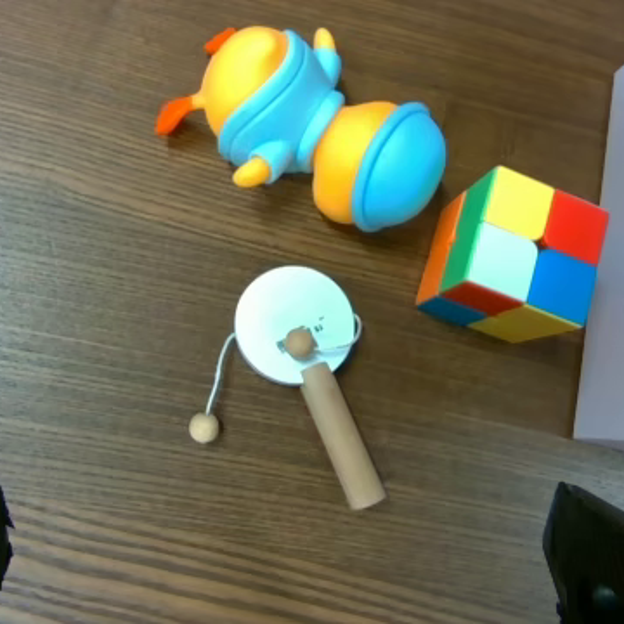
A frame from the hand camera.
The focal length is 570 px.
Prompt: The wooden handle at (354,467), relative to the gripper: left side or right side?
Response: Right

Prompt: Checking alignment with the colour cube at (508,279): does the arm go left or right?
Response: Right

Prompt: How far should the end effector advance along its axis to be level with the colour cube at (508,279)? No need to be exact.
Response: Approximately 12 cm

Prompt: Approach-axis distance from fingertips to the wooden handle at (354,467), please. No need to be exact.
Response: Approximately 10 cm

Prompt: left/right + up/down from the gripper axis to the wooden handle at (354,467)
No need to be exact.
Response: Right by 3 cm; down by 8 cm

